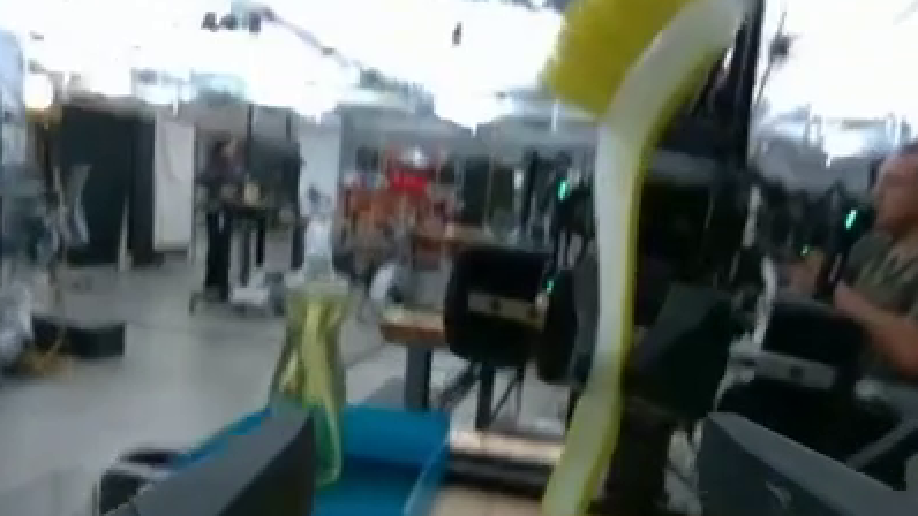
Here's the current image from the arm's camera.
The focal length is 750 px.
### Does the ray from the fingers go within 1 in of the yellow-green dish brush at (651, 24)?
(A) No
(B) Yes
A

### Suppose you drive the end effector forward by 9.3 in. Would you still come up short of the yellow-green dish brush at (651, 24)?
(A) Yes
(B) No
B

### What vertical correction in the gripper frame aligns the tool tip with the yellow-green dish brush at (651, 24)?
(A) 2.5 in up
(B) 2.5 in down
A

